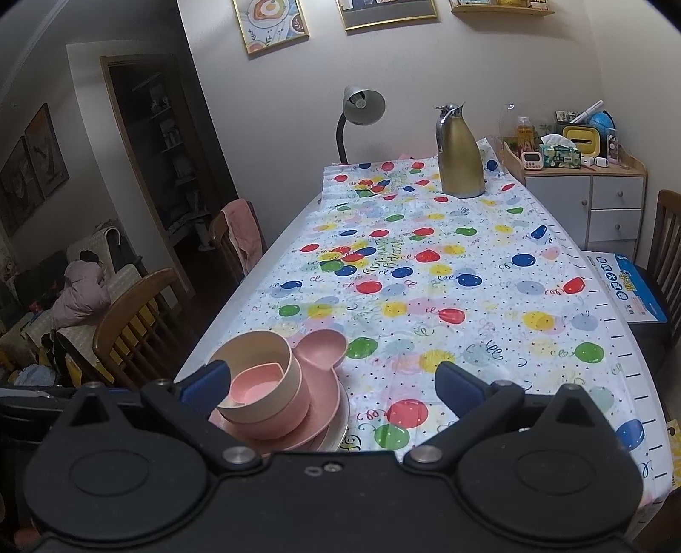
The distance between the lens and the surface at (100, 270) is 151 centimetres.
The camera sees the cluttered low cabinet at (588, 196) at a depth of 84 centimetres.
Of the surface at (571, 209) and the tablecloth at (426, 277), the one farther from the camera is the surface at (571, 209).
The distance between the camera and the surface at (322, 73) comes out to 112 centimetres.
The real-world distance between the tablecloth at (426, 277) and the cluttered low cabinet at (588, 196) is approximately 85 centimetres.
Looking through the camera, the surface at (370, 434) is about 35 centimetres away.
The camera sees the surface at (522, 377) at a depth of 34 centimetres.
